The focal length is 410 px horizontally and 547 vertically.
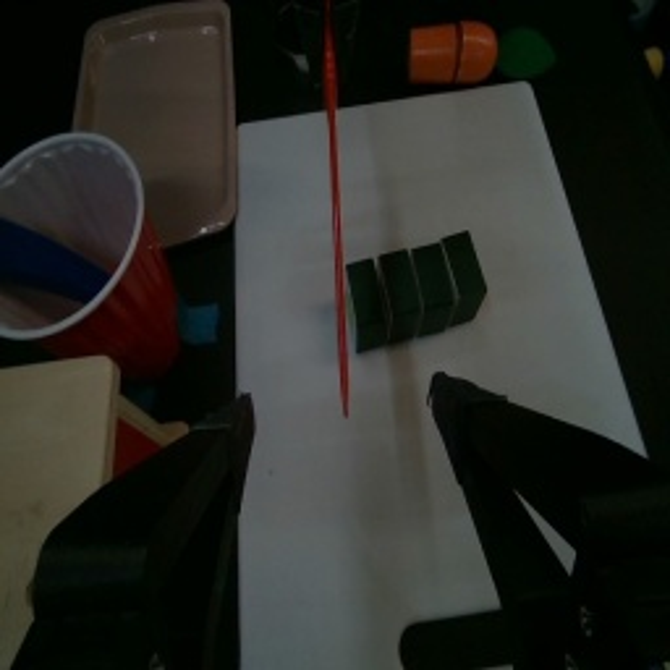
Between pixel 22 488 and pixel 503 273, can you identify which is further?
pixel 503 273

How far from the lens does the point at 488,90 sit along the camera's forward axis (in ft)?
1.330

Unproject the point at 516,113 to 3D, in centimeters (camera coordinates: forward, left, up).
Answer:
(39.5, -17.7, 16.5)

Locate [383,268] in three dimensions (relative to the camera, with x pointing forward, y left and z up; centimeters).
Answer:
(30.4, -3.5, 3.8)

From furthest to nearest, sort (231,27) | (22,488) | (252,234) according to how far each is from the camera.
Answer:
1. (231,27)
2. (252,234)
3. (22,488)

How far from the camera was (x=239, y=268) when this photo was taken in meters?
0.358

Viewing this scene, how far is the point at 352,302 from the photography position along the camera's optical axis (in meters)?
0.303

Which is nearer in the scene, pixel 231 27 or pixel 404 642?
pixel 404 642

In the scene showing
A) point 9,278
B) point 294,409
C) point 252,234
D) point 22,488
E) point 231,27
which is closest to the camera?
point 22,488

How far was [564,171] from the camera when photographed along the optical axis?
372 mm

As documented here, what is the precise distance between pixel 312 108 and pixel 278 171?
0.068 meters

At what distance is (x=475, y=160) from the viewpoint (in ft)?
1.244

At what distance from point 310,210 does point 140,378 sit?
18.0cm

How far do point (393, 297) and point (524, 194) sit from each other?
0.165 m

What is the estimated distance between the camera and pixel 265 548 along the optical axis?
0.935 ft

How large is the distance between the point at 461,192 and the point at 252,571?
0.295 m

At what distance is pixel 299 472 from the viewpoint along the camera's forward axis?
0.981ft

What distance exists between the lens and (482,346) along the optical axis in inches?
12.56

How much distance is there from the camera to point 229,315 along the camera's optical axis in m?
0.345

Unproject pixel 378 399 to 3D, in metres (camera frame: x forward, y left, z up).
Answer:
(0.312, -0.032, -0.036)

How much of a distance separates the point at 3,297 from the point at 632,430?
43.1cm

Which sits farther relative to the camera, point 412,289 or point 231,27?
point 231,27

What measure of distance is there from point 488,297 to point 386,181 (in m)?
0.124
